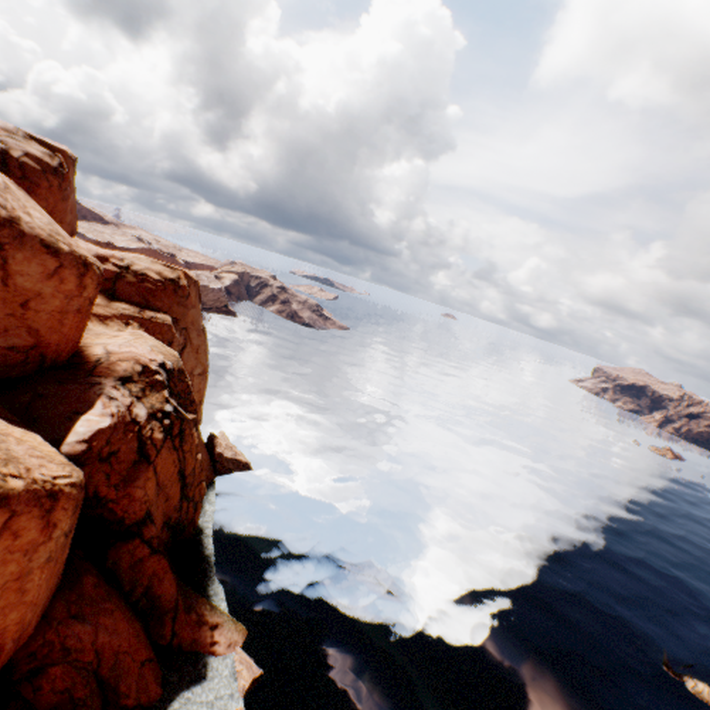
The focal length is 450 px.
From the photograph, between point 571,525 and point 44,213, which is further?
point 571,525

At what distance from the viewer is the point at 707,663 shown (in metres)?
46.9

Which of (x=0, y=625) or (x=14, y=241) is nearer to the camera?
(x=0, y=625)

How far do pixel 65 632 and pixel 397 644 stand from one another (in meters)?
24.5

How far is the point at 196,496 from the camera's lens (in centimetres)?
3752

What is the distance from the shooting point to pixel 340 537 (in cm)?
4603

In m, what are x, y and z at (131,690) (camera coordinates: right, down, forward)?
(-11.69, 17.52, 22.42)

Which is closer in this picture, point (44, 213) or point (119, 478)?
point (119, 478)

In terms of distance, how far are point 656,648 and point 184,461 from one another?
4912cm

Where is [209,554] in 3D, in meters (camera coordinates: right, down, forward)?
(-12.46, 17.00, 37.23)

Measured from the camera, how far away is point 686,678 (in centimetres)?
4354

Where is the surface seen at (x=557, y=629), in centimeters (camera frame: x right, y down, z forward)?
(1897, 2613, 4400)

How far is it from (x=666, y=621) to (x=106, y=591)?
5757cm

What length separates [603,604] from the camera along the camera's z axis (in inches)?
1998

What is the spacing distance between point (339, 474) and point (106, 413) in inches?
1475

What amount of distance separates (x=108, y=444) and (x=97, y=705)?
1279 centimetres

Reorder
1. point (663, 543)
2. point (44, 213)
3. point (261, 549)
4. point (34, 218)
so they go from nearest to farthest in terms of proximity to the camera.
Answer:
point (34, 218), point (44, 213), point (261, 549), point (663, 543)

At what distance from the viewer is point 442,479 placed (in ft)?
224

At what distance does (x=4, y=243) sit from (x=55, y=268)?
3.23m

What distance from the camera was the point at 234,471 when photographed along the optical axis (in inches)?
2002

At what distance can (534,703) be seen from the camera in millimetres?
34657

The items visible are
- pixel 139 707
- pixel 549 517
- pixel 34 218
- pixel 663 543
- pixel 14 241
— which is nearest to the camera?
pixel 139 707

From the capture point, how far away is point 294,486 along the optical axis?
171 ft
